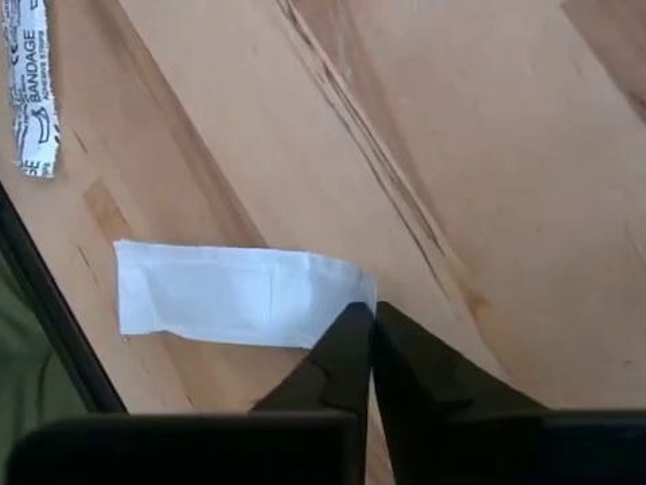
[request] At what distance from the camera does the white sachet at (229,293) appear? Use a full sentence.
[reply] Measured from the camera, the white sachet at (229,293) is 129 mm away.
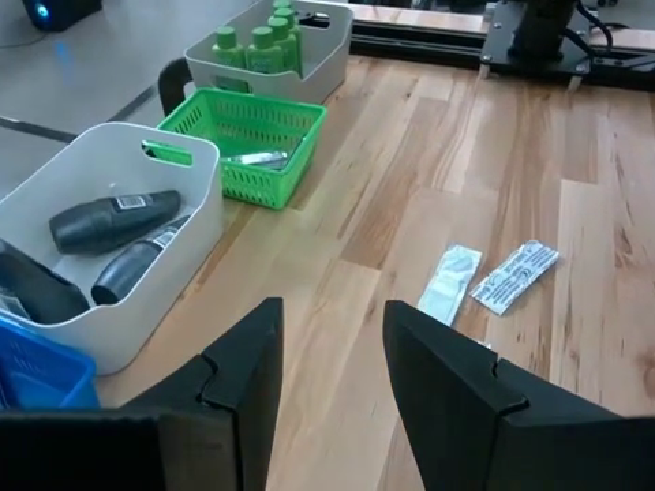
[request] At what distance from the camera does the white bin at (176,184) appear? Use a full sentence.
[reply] Measured from the camera, the white bin at (176,184) is 409 mm away.
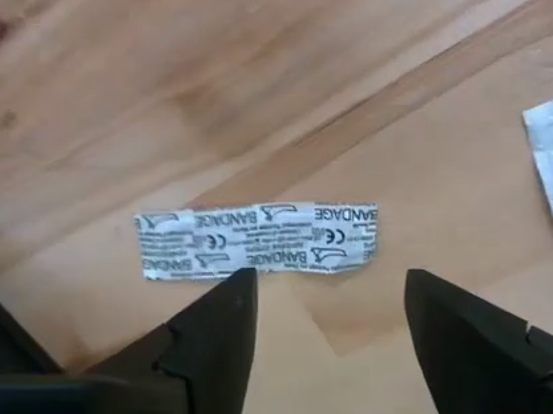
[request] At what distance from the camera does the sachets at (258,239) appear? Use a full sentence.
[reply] Measured from the camera, the sachets at (258,239) is 161 mm away.
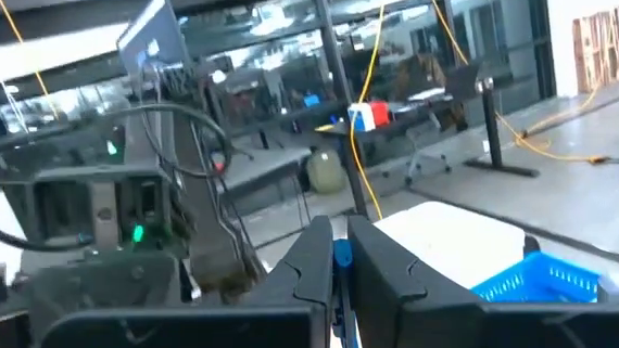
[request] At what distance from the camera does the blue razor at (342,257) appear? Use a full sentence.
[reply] Measured from the camera, the blue razor at (342,257) is 91 mm away.
